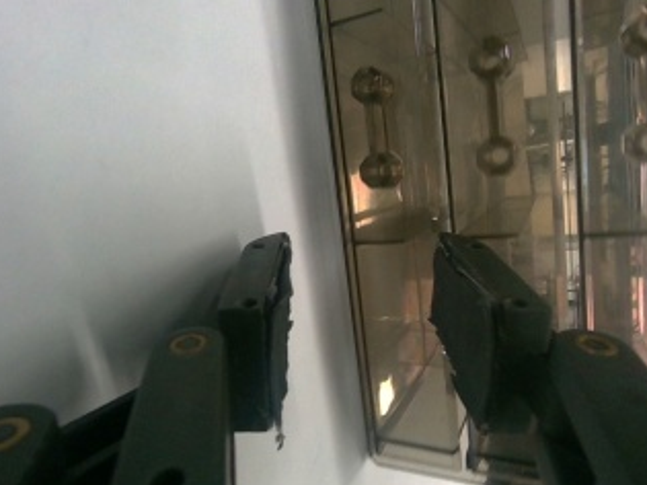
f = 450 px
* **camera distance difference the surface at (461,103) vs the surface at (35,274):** 5.8 cm.
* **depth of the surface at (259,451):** 11.4 cm.
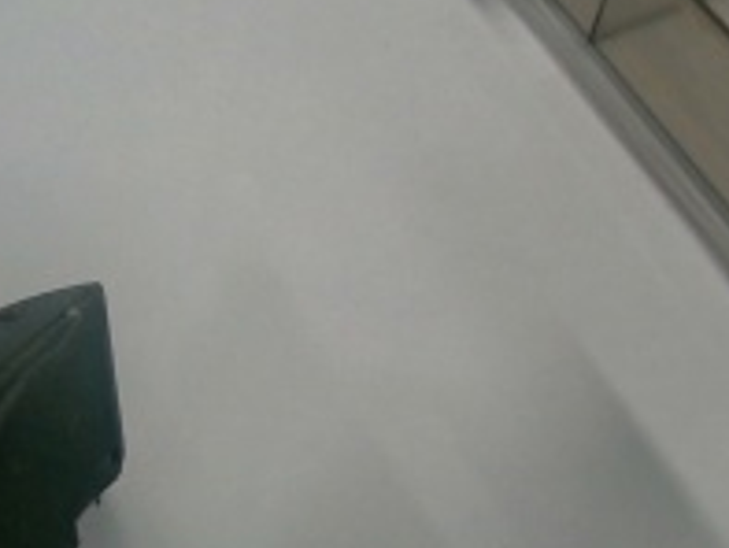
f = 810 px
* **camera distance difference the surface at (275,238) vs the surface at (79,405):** 6.4 cm.
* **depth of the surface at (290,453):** 13.0 cm.
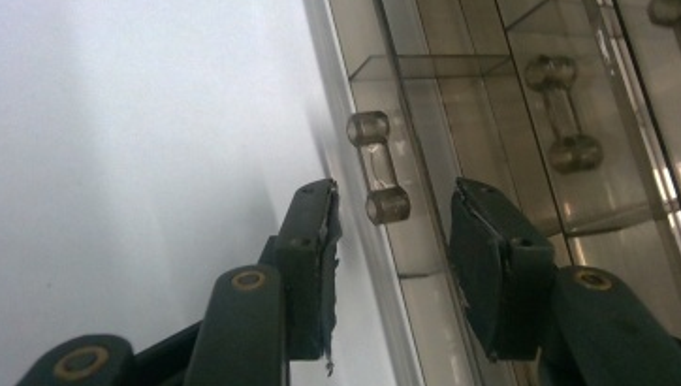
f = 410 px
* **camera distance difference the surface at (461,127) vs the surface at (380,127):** 2.0 cm.
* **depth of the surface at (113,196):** 11.7 cm.
